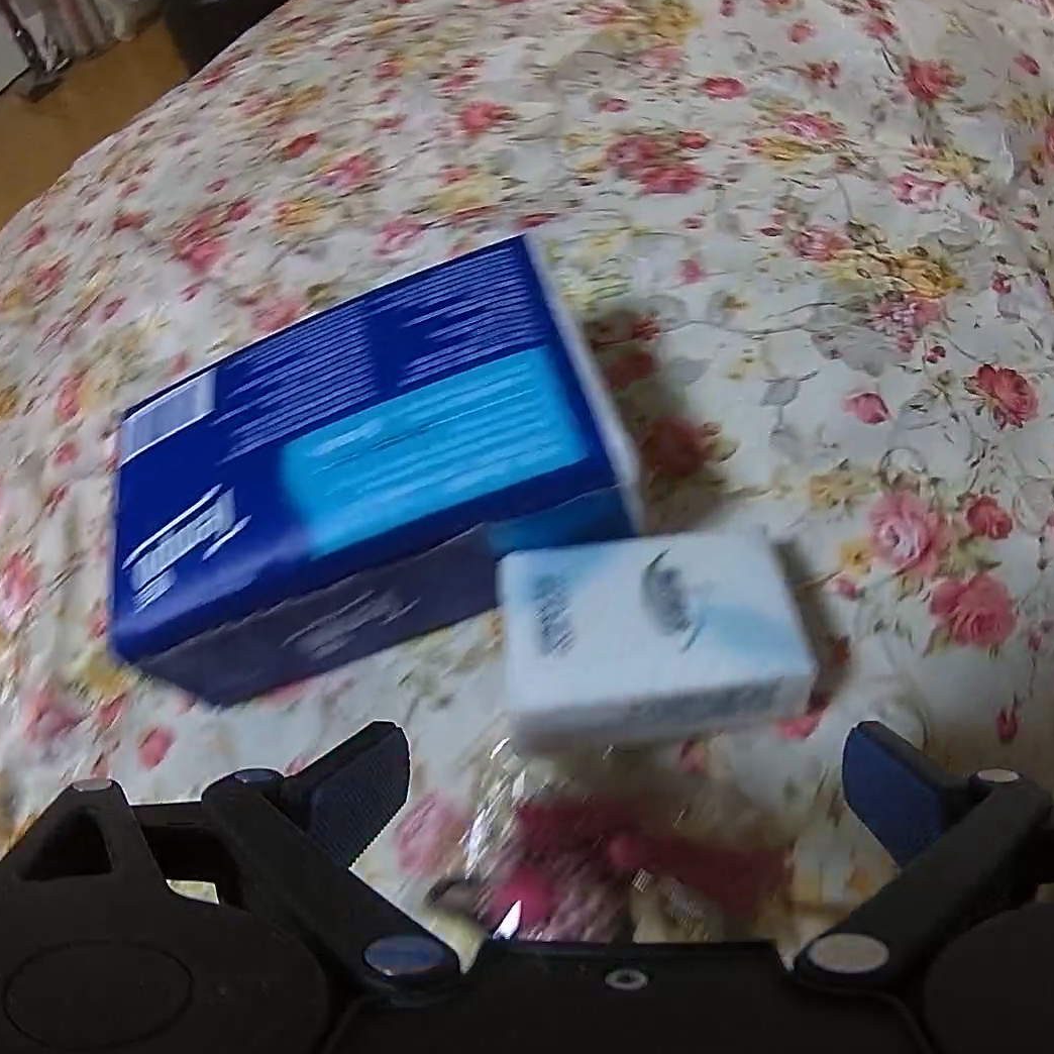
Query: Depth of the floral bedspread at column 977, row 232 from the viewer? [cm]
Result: 26.7 centimeters
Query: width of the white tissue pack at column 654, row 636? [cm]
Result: 5.1 centimeters
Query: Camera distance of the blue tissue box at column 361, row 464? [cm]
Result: 18.2 centimeters
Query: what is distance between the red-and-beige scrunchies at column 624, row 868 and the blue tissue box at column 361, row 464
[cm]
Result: 11.7 centimeters
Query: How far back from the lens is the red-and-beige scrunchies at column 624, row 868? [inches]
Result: 6.4 inches
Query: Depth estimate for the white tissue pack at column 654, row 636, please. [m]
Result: 0.174 meters
